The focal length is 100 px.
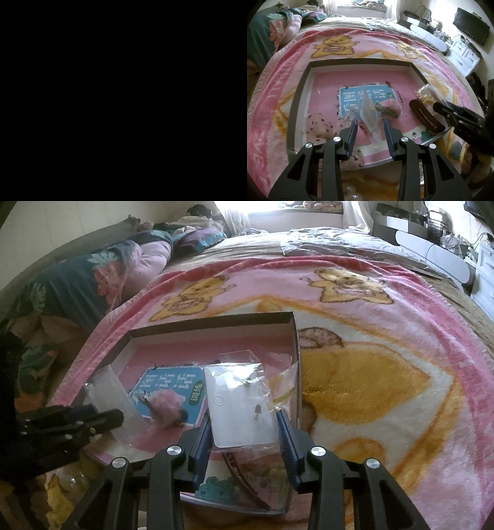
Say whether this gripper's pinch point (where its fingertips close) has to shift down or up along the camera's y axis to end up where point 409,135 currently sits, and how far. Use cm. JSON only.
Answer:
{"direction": "down", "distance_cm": 3.6}

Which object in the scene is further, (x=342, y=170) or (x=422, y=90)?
(x=422, y=90)

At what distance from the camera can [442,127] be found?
0.498 ft

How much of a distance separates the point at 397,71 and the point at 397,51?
0.181 meters

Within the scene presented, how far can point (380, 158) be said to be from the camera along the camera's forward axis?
0.130 m

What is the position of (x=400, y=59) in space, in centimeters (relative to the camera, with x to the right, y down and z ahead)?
(12.0, -15.6, 34.2)

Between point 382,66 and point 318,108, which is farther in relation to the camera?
point 382,66

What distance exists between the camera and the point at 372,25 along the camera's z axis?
2.173 feet

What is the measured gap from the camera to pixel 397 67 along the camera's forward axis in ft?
0.884

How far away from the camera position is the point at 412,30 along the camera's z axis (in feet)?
5.465

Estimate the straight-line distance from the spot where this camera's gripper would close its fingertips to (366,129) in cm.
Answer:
1.5

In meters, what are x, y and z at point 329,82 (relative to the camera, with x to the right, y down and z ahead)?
(-0.097, -0.039, 0.208)

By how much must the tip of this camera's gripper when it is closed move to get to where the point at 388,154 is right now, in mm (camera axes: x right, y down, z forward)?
(30, 56, 5)

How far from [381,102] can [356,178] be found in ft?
0.435

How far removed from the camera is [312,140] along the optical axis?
0.102 m

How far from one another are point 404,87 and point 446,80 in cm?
28.6

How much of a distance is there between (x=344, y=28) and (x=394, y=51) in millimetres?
320

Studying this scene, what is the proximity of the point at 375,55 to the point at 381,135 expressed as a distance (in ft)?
0.904

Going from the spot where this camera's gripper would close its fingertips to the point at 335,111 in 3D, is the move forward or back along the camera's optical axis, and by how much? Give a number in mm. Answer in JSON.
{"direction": "forward", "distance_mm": 37}

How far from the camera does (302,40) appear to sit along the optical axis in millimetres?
307

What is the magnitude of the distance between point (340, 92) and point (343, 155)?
0.500 ft

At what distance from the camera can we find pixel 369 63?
24.2 cm

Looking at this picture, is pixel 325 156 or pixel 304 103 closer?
pixel 325 156

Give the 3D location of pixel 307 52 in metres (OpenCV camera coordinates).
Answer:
(-0.249, -0.183, 0.279)

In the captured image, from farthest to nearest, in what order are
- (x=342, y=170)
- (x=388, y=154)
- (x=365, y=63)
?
(x=365, y=63)
(x=388, y=154)
(x=342, y=170)

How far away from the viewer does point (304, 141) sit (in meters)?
0.119

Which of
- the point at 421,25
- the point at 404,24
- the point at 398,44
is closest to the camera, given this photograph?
the point at 398,44
